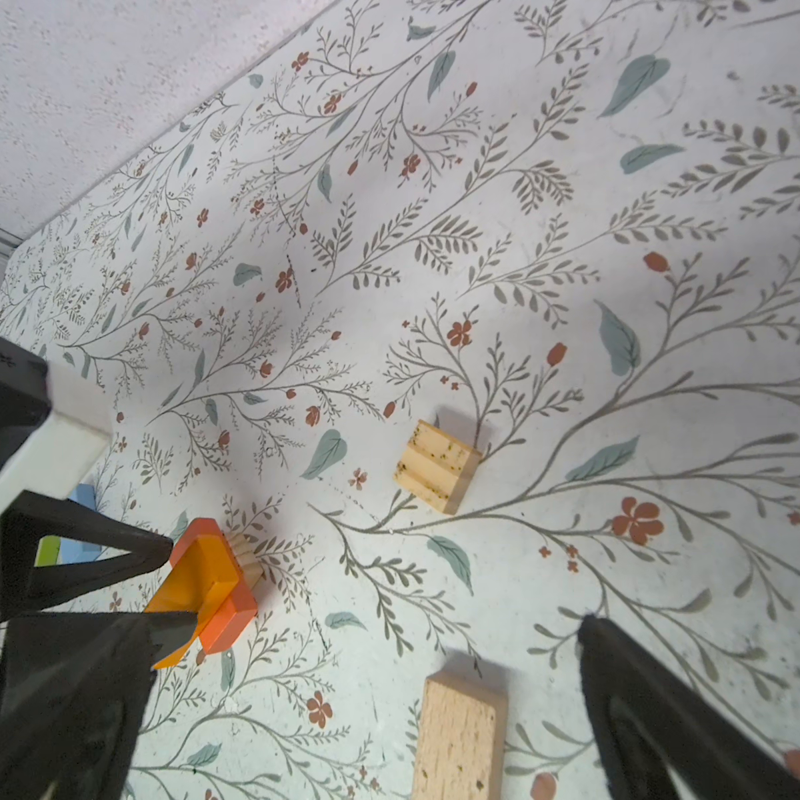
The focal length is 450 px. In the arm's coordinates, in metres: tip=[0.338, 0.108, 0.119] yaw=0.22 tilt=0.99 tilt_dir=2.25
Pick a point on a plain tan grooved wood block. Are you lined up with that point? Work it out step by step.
Plain tan grooved wood block: at (462, 709)
Spot straight below the gripper: (516, 613)
Error right in the picture ≈ -0.020 m
Error up in the picture ≈ -0.030 m
Picture right, in the arm's axes = (cos(yaw), sin(yaw)) = (cos(0.22), sin(0.22)) = (0.976, 0.218)
Picture up, in the arm's axes = (-sin(yaw), cos(yaw)) = (-0.218, 0.976)
Move = error right × picture right + error up × picture up = -0.020 × (0.976, 0.218) + (-0.030) × (-0.218, 0.976) = (-0.013, -0.034) m
Goal = tip + move = (0.338, 0.108) + (-0.013, -0.034) = (0.325, 0.074) m
Length of the move = √((-0.013)² + (-0.034)²) = 0.036 m
Lined up (within 0.02 m)? 0.036 ≥ 0.02, so no
